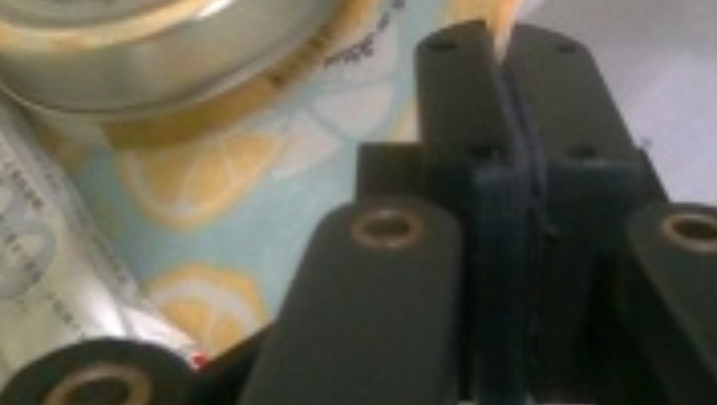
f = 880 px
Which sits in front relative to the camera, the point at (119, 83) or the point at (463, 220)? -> point at (463, 220)
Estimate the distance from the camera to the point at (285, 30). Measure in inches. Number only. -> 7.0
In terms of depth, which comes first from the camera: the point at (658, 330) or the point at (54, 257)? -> point at (658, 330)
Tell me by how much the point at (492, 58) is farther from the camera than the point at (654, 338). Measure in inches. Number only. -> 1.6
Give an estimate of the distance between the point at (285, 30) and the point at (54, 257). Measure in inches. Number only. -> 2.5
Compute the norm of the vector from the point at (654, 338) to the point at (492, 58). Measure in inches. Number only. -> 2.0
